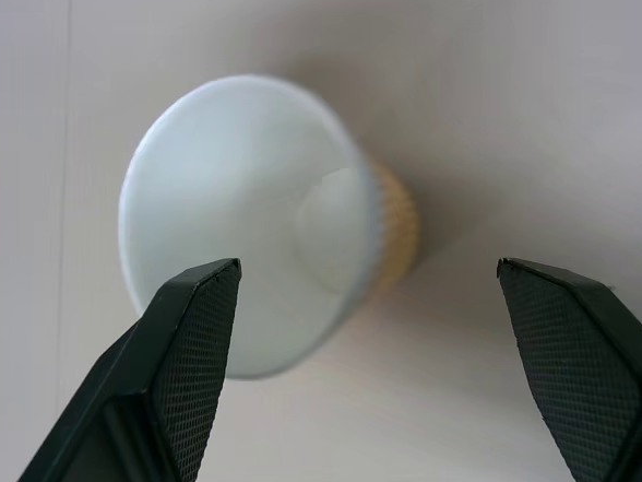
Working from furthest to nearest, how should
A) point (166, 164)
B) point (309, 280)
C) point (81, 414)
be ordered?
point (309, 280)
point (166, 164)
point (81, 414)

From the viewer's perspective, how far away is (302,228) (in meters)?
0.173

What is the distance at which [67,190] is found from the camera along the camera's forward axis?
0.279m

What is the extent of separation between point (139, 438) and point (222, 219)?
92 mm

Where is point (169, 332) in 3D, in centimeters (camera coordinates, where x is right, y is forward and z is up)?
(-2.3, 6.6, -1.4)

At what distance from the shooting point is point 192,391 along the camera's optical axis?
71 mm

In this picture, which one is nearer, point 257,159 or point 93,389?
point 93,389

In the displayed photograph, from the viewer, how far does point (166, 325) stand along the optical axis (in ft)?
0.221

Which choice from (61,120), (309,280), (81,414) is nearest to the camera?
(81,414)

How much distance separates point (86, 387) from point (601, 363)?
0.077 meters

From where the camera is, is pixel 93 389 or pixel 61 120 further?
pixel 61 120

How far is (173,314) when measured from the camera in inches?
2.73

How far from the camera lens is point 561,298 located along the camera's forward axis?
3.01 inches

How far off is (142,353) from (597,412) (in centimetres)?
7.2

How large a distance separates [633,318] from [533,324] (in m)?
0.023

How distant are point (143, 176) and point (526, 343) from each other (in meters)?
0.112

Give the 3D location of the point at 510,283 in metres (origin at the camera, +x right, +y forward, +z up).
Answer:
(0.044, 0.099, -0.010)

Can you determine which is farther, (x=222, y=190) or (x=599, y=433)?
(x=222, y=190)

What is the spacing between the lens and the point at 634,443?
2.39 inches

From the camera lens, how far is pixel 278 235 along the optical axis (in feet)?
0.553

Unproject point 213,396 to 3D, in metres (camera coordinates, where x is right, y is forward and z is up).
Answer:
(-0.021, 0.082, -0.030)

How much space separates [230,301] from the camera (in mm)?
97

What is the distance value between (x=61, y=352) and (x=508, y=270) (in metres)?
0.299
